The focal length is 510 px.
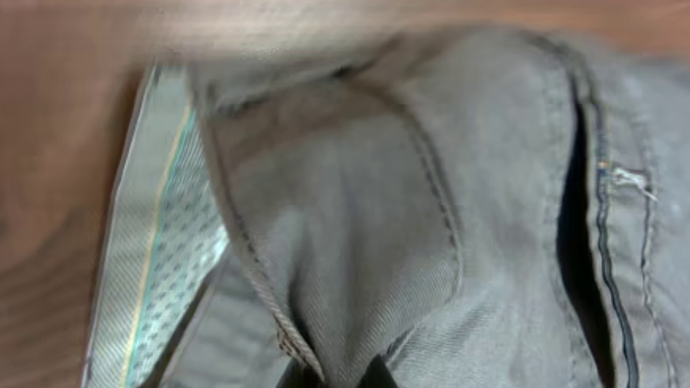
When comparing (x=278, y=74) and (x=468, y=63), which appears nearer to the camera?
(x=278, y=74)

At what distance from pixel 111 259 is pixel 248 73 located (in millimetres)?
109

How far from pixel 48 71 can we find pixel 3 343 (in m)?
0.125

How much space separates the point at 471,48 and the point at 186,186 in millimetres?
167

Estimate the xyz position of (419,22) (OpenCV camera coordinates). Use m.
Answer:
(0.040, -0.090, 0.269)

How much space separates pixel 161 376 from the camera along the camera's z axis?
25.8cm

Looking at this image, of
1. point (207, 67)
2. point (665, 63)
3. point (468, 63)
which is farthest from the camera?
point (665, 63)

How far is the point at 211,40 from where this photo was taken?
0.237 meters

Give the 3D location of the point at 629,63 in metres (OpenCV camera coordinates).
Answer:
(0.178, -0.082, 0.319)

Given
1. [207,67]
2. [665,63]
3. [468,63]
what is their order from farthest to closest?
[665,63]
[468,63]
[207,67]

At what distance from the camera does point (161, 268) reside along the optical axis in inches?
9.73

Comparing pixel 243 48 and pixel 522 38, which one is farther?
pixel 522 38

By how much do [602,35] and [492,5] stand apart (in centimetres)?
8.1

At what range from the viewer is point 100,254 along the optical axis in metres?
0.239

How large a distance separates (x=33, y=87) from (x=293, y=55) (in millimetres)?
116

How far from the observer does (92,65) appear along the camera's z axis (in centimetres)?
22.3

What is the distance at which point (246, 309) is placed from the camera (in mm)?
261

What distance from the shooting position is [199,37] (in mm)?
235

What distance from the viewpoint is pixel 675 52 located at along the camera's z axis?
331 mm

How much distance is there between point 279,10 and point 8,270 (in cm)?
17.2

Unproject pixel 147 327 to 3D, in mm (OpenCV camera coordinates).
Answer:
(-97, 65, 252)

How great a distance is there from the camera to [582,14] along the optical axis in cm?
30.2

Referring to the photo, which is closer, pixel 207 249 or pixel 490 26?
pixel 207 249
